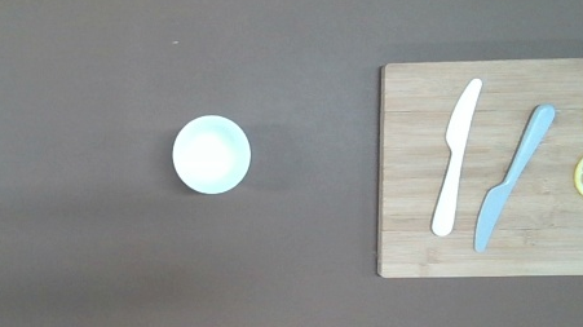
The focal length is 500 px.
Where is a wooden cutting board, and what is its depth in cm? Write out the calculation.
Pixel: (551, 230)
Opposite edges: (505, 61), (508, 274)
Apparent size = √((508 − 505)² + (274 − 61)²) = 213 px
Real size ≈ 23.5 cm
Depth = focal length × real size ÷ apparent size = 500 × 23.5 ÷ 213 = 55.2 cm
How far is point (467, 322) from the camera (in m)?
0.59
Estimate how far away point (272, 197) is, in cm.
57.7
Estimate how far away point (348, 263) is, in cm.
58.4
